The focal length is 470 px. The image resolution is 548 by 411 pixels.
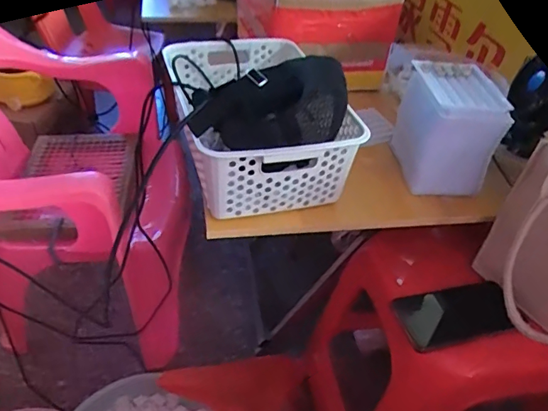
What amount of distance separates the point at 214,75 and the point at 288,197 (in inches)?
20.34

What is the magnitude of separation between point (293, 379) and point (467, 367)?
0.477 m

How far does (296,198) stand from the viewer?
676mm

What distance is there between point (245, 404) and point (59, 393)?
52.4cm

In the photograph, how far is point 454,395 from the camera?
0.620m

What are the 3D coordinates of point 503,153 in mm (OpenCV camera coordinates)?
(378, -86, 768)

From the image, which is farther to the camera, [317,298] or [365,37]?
[317,298]

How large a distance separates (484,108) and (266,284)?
3.272 feet

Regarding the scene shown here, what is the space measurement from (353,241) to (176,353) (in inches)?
25.09

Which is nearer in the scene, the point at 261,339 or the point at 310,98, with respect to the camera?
the point at 310,98

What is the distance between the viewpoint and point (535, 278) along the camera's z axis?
589mm

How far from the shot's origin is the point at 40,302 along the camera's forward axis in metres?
1.054

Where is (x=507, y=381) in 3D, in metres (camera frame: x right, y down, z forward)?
(0.302, 0.228, 0.603)

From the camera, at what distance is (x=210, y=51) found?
1.112 metres

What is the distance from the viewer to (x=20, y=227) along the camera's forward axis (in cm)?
111.3

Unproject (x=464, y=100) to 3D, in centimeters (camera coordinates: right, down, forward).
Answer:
(27.1, -15.0, 66.2)

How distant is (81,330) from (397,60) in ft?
3.272

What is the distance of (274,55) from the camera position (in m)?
0.968

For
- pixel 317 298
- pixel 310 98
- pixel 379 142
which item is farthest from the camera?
pixel 317 298

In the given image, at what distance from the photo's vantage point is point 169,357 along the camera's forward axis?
127.1 cm

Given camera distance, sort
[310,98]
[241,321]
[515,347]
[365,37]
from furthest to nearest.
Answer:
[241,321], [365,37], [310,98], [515,347]

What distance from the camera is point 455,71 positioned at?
0.735m

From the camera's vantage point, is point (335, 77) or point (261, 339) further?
point (261, 339)
